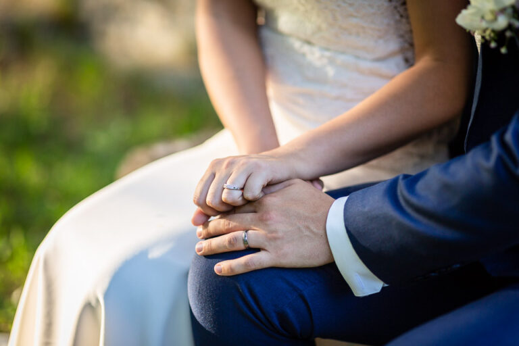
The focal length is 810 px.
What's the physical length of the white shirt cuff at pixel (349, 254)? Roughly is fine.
105 millimeters
